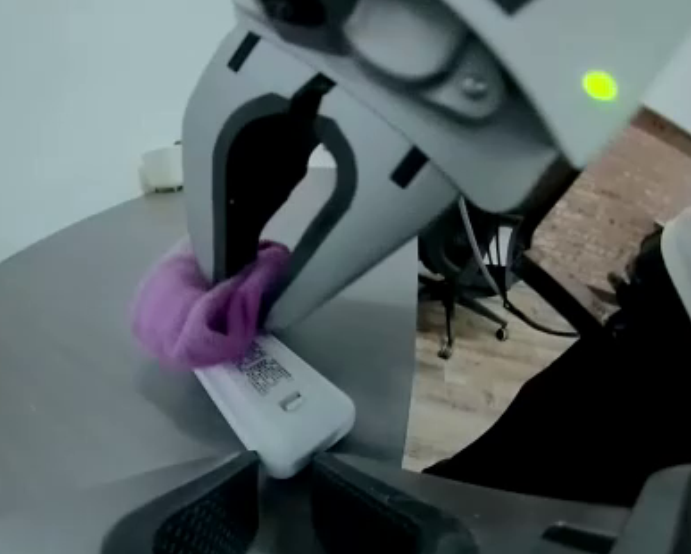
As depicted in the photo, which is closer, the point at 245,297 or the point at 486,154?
the point at 486,154

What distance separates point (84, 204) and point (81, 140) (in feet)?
0.58

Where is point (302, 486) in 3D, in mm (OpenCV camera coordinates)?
(-14, 85, 89)

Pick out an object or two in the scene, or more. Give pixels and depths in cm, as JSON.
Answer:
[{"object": "white remote control", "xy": [277, 395], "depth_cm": 9.3}]

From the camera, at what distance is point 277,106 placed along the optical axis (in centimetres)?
9.8

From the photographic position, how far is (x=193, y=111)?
0.10 m

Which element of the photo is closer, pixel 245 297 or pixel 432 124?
pixel 432 124

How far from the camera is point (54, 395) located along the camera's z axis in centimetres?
9.7

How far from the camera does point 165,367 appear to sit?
137 mm

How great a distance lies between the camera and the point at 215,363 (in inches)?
3.79

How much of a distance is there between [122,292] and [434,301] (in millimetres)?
1545

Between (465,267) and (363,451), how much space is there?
1.09 m

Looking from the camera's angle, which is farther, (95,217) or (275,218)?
(95,217)

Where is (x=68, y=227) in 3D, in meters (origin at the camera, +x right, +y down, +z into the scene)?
(-0.662, -0.157, 0.450)

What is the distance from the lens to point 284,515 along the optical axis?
77 millimetres

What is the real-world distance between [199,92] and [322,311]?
155mm

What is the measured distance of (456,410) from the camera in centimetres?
93.9

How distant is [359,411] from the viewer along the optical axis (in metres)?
0.13
